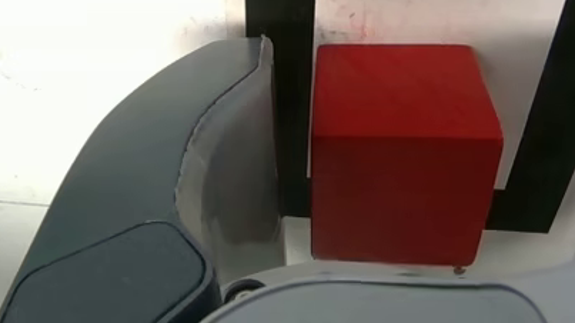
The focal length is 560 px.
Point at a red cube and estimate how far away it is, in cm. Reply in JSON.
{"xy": [407, 140], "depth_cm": 11.7}
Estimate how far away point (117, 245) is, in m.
0.073
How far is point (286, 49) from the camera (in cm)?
15.1
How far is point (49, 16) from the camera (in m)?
0.153
